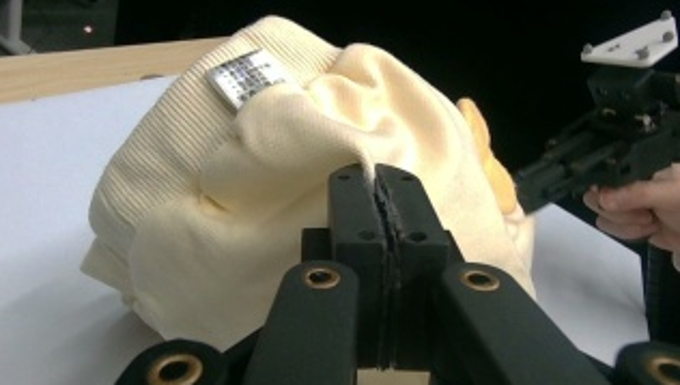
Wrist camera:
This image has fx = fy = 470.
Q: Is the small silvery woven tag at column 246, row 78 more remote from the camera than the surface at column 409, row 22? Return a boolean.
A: false
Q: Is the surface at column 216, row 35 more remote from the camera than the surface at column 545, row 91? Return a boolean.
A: true
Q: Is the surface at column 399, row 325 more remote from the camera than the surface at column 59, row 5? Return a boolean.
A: false
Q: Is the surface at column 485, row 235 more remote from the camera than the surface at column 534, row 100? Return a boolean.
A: false
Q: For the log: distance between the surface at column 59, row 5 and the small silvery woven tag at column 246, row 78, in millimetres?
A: 2295 mm
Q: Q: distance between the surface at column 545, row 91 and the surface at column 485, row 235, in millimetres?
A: 1136 mm
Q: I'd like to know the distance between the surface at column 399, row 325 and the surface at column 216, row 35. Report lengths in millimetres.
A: 1627 mm
